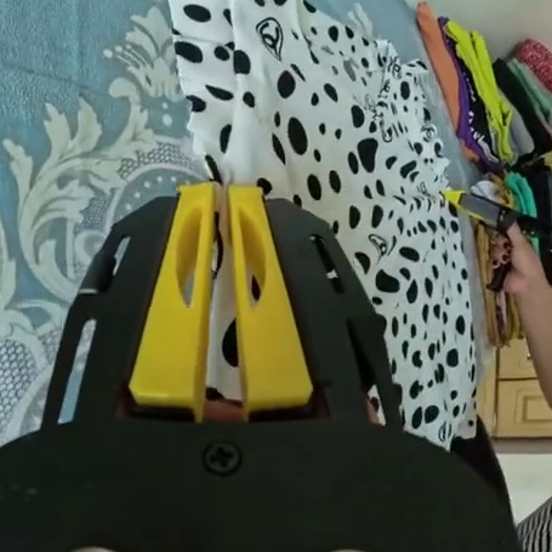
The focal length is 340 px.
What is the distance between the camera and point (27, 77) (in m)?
0.116

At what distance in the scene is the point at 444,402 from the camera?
45.8 cm

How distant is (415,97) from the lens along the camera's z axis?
503 mm

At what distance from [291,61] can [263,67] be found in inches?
2.08

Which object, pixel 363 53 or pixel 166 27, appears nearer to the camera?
pixel 166 27

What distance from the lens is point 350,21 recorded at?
1.292ft

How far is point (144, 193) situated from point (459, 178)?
0.776 m

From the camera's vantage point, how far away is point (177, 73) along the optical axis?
0.184m

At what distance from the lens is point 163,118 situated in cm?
17.7

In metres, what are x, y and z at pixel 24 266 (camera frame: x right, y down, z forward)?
(-0.108, 0.001, 0.122)

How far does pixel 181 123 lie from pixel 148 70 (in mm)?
39

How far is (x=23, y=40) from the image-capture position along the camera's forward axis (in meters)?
0.111

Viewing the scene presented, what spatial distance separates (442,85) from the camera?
0.782 meters

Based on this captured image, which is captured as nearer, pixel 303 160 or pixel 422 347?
pixel 303 160

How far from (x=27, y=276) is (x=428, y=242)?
472 mm

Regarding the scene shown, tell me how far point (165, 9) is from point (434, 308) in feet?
1.530

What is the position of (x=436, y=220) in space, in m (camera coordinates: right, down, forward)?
(0.250, -0.076, 0.497)

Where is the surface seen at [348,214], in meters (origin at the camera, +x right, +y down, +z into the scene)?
(0.070, -0.057, 0.317)

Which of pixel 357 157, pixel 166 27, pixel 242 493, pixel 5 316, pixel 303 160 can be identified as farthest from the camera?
pixel 357 157

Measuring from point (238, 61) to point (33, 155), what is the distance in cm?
15.6

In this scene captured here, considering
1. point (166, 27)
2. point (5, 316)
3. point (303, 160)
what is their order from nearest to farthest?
point (5, 316)
point (166, 27)
point (303, 160)

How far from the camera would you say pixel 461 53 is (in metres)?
0.732
